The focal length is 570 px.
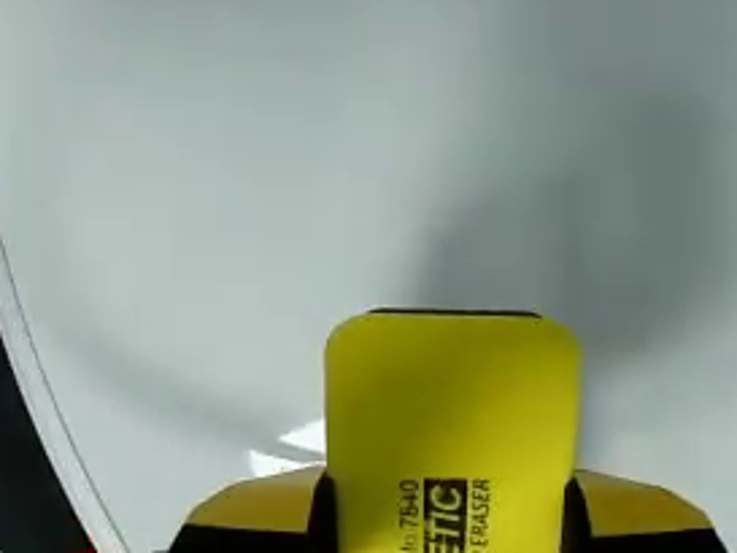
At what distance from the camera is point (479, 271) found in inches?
6.77

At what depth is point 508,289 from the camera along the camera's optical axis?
0.171 meters

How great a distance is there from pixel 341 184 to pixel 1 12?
0.195m

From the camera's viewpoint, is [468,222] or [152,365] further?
[152,365]

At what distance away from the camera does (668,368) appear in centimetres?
16.2

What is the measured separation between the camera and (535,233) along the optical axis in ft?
0.553

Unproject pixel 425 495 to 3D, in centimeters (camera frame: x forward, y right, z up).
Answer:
(9.7, 0.9, -3.9)

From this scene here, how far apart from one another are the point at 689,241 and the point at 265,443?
155 mm

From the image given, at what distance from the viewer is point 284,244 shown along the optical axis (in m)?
0.183

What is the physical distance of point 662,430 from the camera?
0.162m

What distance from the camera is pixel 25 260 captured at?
0.668 feet

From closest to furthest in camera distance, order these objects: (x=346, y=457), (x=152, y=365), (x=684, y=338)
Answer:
(x=346, y=457) < (x=684, y=338) < (x=152, y=365)

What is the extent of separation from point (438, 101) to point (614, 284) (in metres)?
0.080

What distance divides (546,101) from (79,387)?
0.199 m

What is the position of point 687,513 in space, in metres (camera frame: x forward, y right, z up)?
(0.076, 0.050, -0.040)

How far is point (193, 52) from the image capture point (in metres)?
0.188

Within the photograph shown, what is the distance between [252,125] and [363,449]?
123 mm

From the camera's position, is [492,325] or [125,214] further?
[125,214]

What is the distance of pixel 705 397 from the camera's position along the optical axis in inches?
6.28

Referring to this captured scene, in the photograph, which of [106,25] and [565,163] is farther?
[106,25]

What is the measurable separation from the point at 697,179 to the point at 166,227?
0.180 metres

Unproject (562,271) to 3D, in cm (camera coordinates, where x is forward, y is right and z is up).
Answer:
(16.7, 5.9, 0.1)

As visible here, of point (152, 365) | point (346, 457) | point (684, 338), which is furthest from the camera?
point (152, 365)
